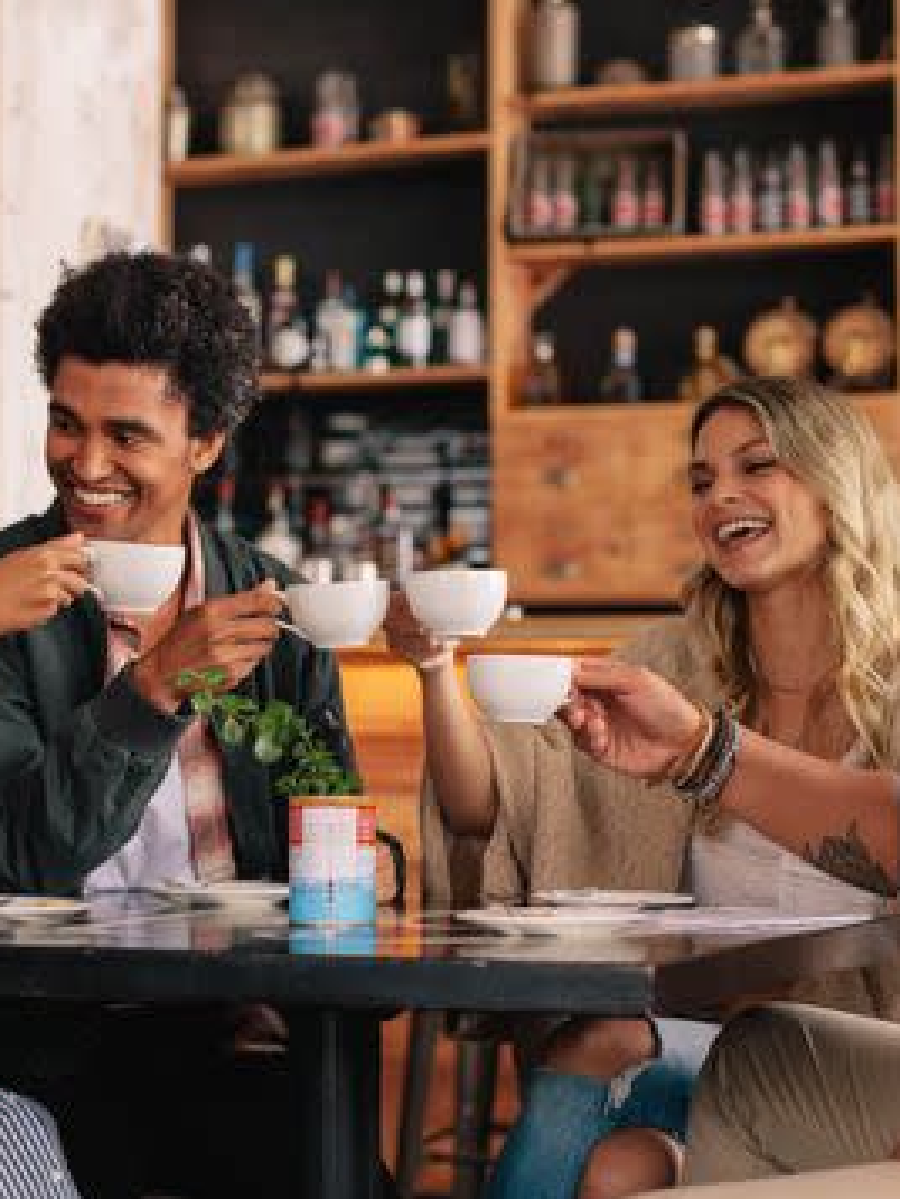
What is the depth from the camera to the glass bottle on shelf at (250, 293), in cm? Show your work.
Edges: (249, 241), (261, 346)
True size parallel to the image plane ≈ 28.2 cm
Size in pixels = √((261 − 249)² + (346 − 241)²) = 106 px
Focal length ≈ 2610 px
Distance = focal length × true size ÷ size in pixels = 2610 × 28.2 ÷ 106 = 694.4 cm
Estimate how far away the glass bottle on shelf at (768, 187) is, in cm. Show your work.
Edges: (770, 152), (770, 232)
True size parallel to the image plane ≈ 19.8 cm
Size in pixels = 232 − 152 = 80 px
Distance = focal length × true size ÷ size in pixels = 2610 × 19.8 ÷ 80 = 646.0 cm
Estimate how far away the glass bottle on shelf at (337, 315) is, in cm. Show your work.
Edges: (339, 271), (336, 373)
True size parallel to the image plane ≈ 27.0 cm
Size in pixels = √((339 − 336)² + (373 − 271)²) = 102 px
Distance = focal length × true size ÷ size in pixels = 2610 × 27.0 ÷ 102 = 690.9 cm
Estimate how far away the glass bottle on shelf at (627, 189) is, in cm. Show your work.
Edges: (625, 155), (625, 233)
True size parallel to the image plane ≈ 19.3 cm
Size in pixels = 233 − 155 = 78 px
Distance = focal length × true size ÷ size in pixels = 2610 × 19.3 ÷ 78 = 645.8 cm
